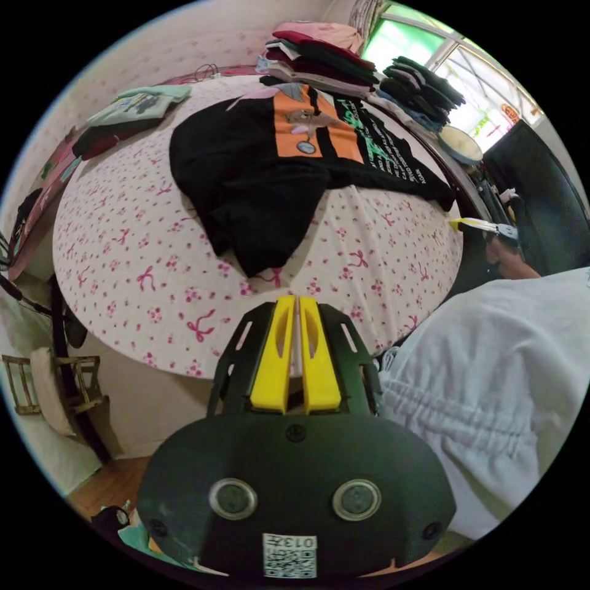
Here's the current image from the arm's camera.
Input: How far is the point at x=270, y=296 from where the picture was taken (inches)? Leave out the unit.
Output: 8.0
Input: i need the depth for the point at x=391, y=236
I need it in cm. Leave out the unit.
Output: 26.9
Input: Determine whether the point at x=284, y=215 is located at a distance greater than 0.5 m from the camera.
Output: No
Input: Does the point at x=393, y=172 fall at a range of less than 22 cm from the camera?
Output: No
